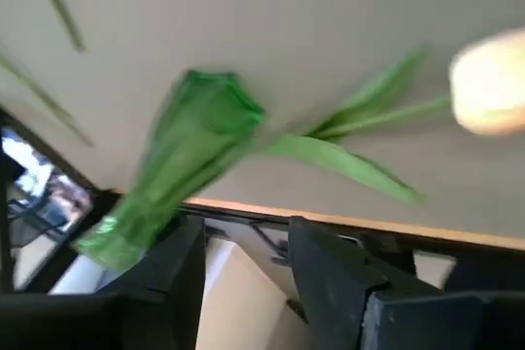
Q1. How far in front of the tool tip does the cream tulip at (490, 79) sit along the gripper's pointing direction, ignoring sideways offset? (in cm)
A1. 1.5 centimeters

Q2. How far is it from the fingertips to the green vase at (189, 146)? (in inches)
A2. 3.8 inches

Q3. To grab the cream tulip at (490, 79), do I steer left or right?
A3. right

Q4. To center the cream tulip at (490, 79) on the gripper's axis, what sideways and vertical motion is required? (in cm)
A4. 8.0 centimeters right, 4.9 centimeters up

